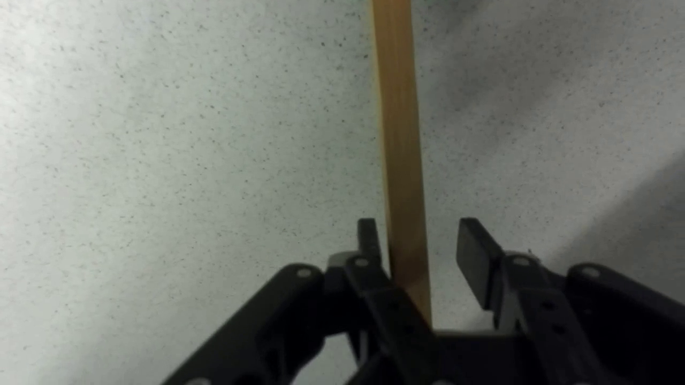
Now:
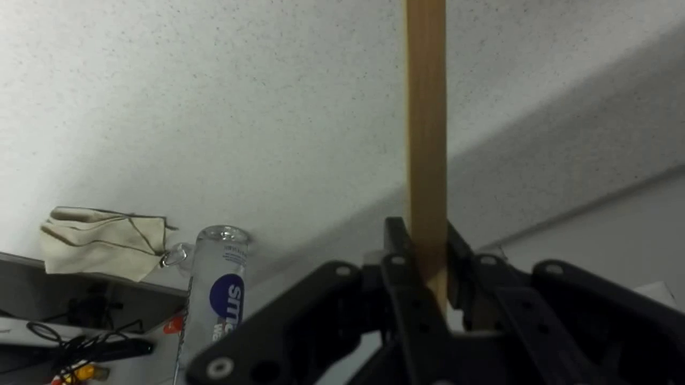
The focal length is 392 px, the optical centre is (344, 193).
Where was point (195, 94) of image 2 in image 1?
[218, 254]
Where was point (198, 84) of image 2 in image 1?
[222, 242]
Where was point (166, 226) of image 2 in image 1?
out of view
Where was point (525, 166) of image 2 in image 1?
hidden
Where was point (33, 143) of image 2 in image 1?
[26, 335]
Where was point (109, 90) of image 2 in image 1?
[122, 261]
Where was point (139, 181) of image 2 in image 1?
[146, 367]
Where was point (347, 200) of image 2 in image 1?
hidden
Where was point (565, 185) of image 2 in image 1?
hidden
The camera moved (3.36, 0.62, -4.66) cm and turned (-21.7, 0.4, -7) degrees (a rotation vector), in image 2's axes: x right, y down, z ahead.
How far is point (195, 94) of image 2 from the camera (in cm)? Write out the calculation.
In image 1: (218, 254)
Lens distortion: small
Without the rotation = (218, 254) rotated by (21.7, -0.4, 7) degrees = (215, 87)
Disparity in x = 215 - 195 = 20 px
Pixels from centre = 215 - 344 = -129 px
Depth = (focal length * move right - pixels from centre * move ahead) / disparity = (392 * 3.36 - (-129) * (-4.66)) / 20 = (1317.12 - 601.14) / 20 = 715.98 / 20 = 35.8 cm
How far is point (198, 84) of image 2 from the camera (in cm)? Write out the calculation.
In image 1: (222, 242)
Lens distortion: small
Without the rotation = (222, 242) rotated by (21.7, -0.4, 7) degrees = (219, 75)
Disparity in x = 219 - 198 = 21 px
Pixels from centre = 219 - 344 = -125 px
Depth = (focal length * move right - pixels from centre * move ahead) / disparity = (392 * 3.36 - (-125) * (-4.66)) / 21 = (1317.12 - 582.5) / 21 = 734.62 / 21 = 35.0 cm
